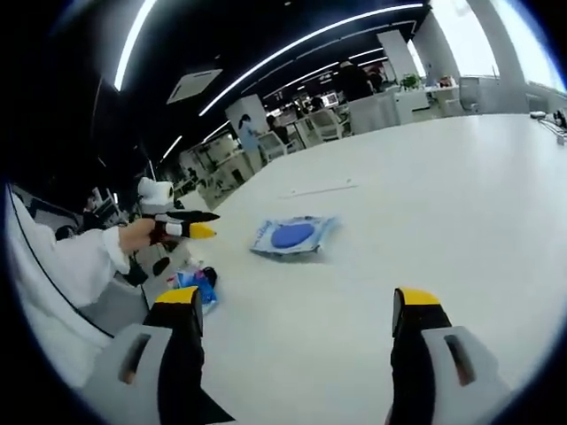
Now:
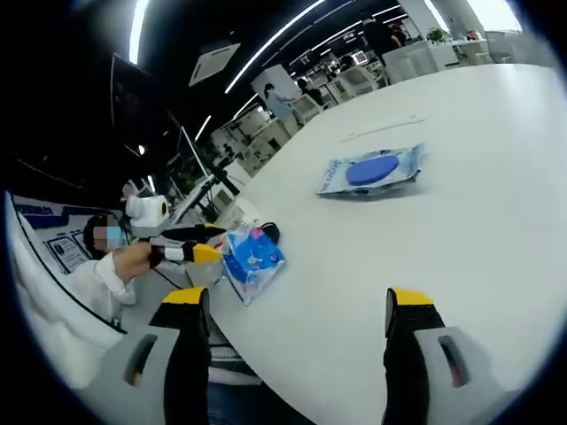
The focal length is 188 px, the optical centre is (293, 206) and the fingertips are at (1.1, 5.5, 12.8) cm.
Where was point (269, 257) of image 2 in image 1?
[206, 296]
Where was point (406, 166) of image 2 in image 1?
[316, 236]
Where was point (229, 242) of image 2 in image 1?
[177, 279]
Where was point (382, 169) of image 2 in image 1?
[298, 236]
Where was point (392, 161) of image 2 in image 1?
[307, 230]
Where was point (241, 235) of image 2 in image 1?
[187, 275]
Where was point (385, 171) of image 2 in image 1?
[300, 239]
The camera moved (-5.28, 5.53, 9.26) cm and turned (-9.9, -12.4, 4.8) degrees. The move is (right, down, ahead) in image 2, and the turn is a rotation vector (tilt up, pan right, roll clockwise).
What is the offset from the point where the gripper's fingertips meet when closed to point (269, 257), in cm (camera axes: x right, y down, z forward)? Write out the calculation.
In image 1: (206, 296)
Lens distortion: too large to triangulate
Depth by eye ≈ 29.1 cm
Right of the camera ≈ -3.8 cm
Down from the camera ≈ 8.2 cm
Offset = (right, down, depth) - fingertips = (-3.8, 8.2, 29.1) - (1.1, 5.5, 12.8) = (-4.9, 2.7, 16.3) cm
Would the fingertips close on that exact spot? no
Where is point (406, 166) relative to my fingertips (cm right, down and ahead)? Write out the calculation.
In image 1: (316, 236)
Lens distortion: too large to triangulate
Depth by eye ≈ 24.9 cm
Right of the camera ≈ 17.5 cm
Down from the camera ≈ -6.2 cm
Offset = (right, down, depth) - fingertips = (17.5, -6.2, 24.9) - (1.1, 5.5, 12.8) = (16.4, -11.7, 12.1) cm
Would the fingertips close on that exact spot? no
